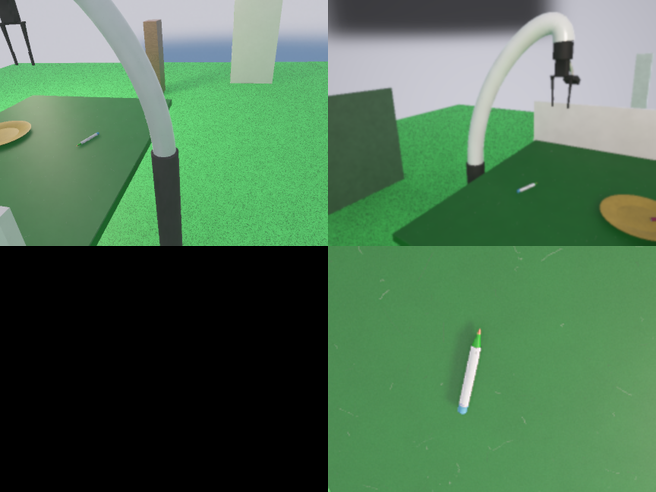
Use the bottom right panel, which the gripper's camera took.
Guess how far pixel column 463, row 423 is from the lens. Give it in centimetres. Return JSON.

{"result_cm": 49.2}

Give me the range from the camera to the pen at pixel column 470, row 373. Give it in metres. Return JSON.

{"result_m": 0.444}

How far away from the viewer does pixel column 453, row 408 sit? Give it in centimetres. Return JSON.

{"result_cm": 48.2}

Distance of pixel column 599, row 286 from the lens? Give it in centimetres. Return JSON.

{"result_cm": 39.6}

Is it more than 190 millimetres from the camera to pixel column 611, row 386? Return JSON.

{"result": true}

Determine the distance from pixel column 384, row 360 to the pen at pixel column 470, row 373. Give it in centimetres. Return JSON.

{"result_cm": 9.6}

